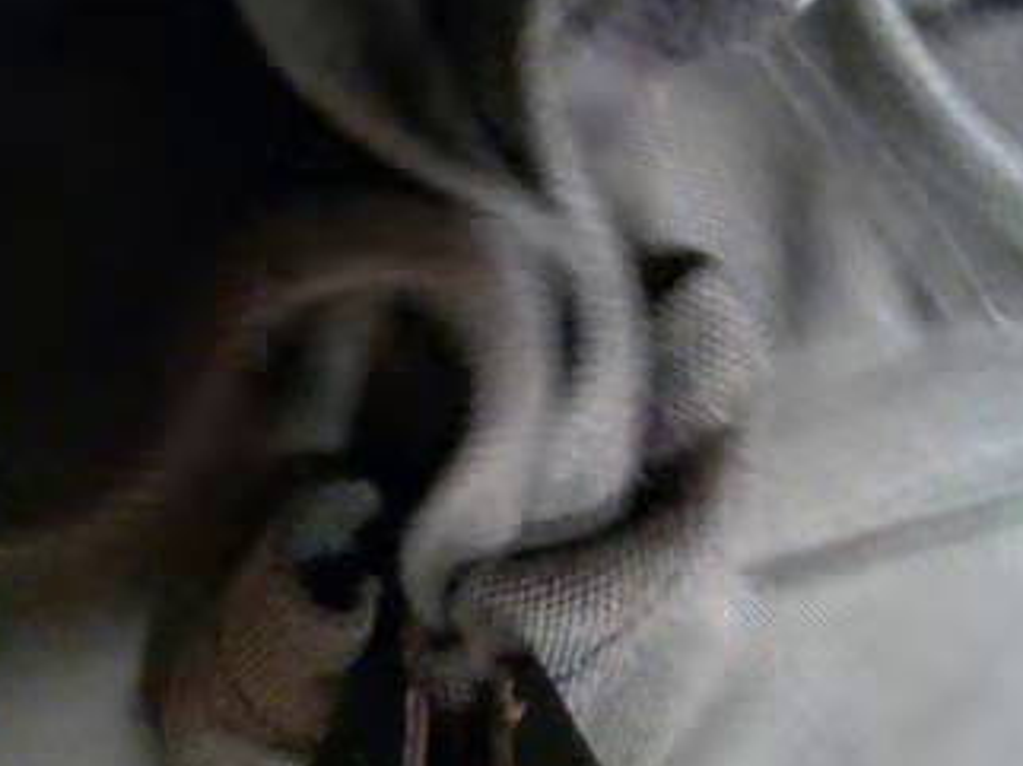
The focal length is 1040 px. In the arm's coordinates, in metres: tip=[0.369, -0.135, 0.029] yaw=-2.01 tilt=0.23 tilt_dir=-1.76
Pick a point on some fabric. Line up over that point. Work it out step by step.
Fabric: at (694, 208)
Going straight down, the gripper lands at: (436, 613)
Offset right in the picture ≈ 0.030 m
Offset up in the picture ≈ 0.040 m
Picture right, in the arm's axes = (cos(yaw), sin(yaw)) = (cos(-2.01), sin(-2.01)) = (-0.425, -0.905)
Picture up, in the arm's axes = (-sin(yaw), cos(yaw)) = (0.905, -0.425)
Move = offset right * picture right + offset up * picture up = 0.030 * (-0.425, -0.905) + 0.040 * (0.905, -0.425) = (0.023, -0.044) m
New position = tip + move = (0.369, -0.135) + (0.023, -0.044) = (0.392, -0.179) m
Length of the move = sqrt(0.023^2 + (-0.044)^2) = 0.050 m
Lined up before the move (within 0.02 m)? 0.050 >= 0.02, so no
